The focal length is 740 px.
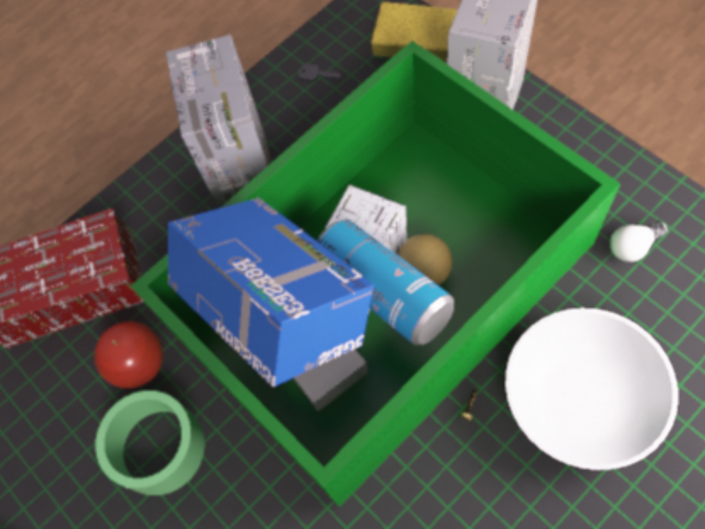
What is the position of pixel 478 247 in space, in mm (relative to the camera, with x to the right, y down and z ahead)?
(135, -18, 794)

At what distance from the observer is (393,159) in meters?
0.85

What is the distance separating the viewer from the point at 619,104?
1.83m

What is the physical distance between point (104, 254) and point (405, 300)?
1.113 ft

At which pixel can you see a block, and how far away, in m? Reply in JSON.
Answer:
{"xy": [332, 378], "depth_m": 0.711}

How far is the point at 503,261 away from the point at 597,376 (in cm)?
15.3

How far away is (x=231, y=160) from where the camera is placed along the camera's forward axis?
74.2cm

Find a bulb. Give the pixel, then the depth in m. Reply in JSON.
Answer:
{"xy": [636, 240], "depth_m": 0.744}

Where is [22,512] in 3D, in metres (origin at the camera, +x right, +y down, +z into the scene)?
(-0.327, 0.246, 0.718)

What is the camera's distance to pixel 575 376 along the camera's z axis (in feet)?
2.37

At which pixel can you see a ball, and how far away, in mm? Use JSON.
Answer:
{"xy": [427, 257], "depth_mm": 734}

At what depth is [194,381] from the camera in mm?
761

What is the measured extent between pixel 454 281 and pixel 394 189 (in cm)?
13.1

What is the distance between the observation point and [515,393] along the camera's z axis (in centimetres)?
69.6

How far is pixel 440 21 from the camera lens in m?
0.90

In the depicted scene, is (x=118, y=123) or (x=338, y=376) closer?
(x=338, y=376)

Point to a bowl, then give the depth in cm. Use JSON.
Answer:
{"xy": [592, 388], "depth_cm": 71.6}

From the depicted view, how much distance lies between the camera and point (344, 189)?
841mm

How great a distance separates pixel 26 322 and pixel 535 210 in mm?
554
